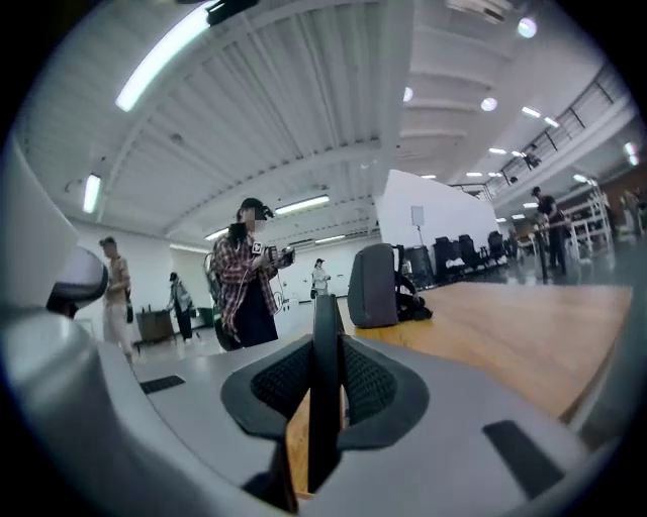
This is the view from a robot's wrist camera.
Do you think the spot at pixel x=346, y=128 or the spot at pixel x=271, y=182 is closer to the camera? Return JSON.
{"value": "spot at pixel x=346, y=128"}
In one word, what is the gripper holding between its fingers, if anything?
Nothing
Tell me if the plaid shirt at x=232, y=274 is beyond 6 ft from the camera. Return JSON.
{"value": false}
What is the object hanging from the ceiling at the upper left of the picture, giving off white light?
A long light fixture
Estimate the real-world distance between the plaid shirt at x=232, y=274 and the spot at pixel x=247, y=187. Answer in feet. Return JSON.
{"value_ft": 7.7}
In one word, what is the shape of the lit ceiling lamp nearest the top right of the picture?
Round
In this picture, how far from the camera is the spot at pixel x=221, y=184, in feet? Return JSON.
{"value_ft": 7.8}
